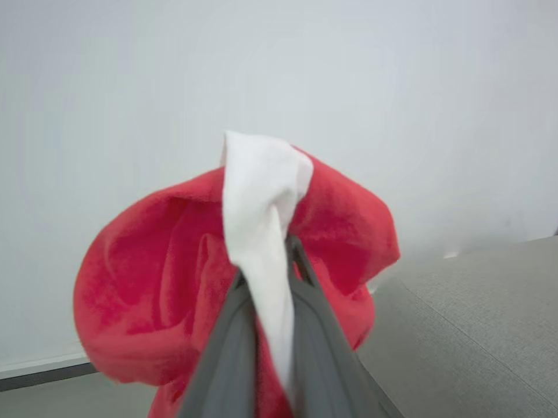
Prompt: Camera distance of pixel (465, 235)?
[1] 159 cm
[2] 236 cm
[3] 107 cm
Response: 3

Prompt: Please tell me the depth of pixel (468, 145) as seen from the camera.
[1] 378 cm
[2] 87 cm
[3] 182 cm
Response: 2

Prompt: Need depth of pixel (353, 158) from the camera.
[1] 71 cm
[2] 106 cm
Response: 1

Prompt: Compute the depth of pixel (76, 46) in camera coordinates.
[1] 41 cm
[2] 8 cm
[3] 24 cm
[4] 14 cm
Response: 1

